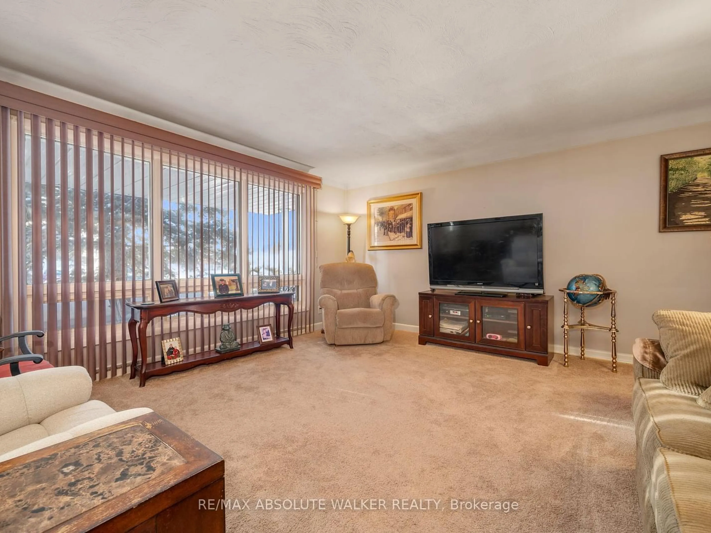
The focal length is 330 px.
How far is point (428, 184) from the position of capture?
459 centimetres

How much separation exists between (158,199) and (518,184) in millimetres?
3901

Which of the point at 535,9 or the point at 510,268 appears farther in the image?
the point at 510,268

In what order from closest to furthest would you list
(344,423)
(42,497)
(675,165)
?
(42,497), (344,423), (675,165)

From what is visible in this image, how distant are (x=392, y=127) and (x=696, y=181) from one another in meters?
2.80

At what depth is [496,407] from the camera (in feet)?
7.55

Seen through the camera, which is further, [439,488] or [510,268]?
[510,268]

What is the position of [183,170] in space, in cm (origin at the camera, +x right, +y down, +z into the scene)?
(-176, -98, 339)

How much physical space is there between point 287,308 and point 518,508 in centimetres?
355

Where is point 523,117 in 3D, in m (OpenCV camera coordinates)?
(1.58, -1.40, 3.06)

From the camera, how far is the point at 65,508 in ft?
2.36

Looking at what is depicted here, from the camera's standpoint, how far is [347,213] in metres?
5.43

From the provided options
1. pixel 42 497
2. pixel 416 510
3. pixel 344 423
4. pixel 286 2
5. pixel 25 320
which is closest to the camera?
pixel 42 497

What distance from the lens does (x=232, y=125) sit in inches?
130

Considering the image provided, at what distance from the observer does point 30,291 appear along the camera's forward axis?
2.54 metres

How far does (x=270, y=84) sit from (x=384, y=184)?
109 inches

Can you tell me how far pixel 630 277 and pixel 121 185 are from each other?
4908 mm

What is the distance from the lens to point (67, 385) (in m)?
1.44

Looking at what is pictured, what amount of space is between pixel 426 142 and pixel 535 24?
6.09ft

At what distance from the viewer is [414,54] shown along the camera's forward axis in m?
2.15

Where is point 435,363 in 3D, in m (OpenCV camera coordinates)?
(0.81, 0.98, 3.30)

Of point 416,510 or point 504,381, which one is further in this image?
point 504,381

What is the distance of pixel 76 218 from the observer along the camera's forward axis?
8.84 ft
